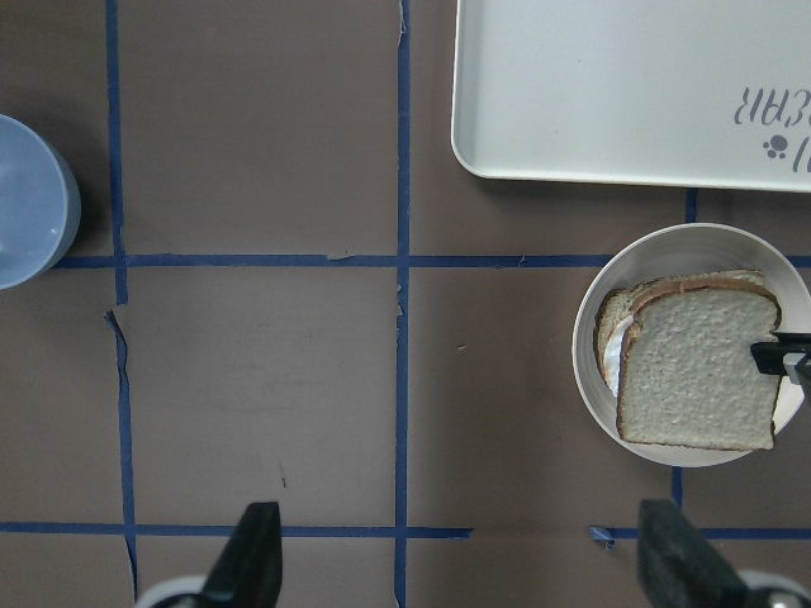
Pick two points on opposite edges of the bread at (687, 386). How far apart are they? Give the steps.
Physical size ≈ 12.9 cm
Opposite edges: (687, 278), (687, 446)
Apparent size = 446 - 278 = 168 px
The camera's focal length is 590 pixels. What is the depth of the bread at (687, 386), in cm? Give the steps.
Distance = focal length × physical size / apparent size = 590 × 12.9 / 168 = 45.3 cm
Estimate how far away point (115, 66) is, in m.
0.49
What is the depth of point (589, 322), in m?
0.49
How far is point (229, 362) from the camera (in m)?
0.51
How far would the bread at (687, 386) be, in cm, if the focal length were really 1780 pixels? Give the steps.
Distance = focal length × physical size / apparent size = 1780 × 12.9 / 168 = 136.7 cm
